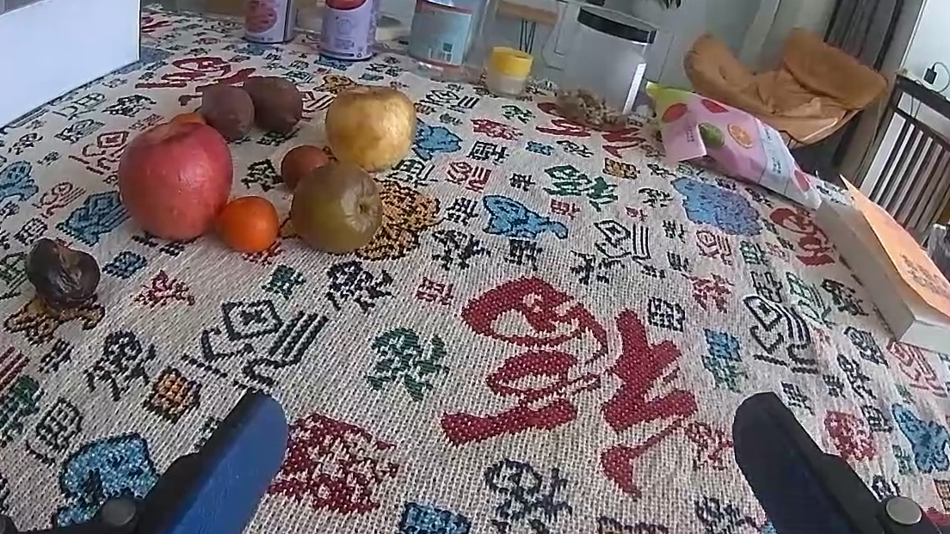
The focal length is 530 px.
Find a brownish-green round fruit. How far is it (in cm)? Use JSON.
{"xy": [337, 209], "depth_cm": 25.4}
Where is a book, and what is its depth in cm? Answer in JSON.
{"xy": [916, 303], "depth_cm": 32.9}
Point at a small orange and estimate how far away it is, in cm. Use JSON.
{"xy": [247, 224], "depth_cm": 24.7}
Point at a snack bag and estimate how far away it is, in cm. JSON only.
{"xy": [735, 139], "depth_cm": 49.5}
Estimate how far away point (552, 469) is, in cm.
19.2
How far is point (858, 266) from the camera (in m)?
0.404
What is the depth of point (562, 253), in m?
0.307
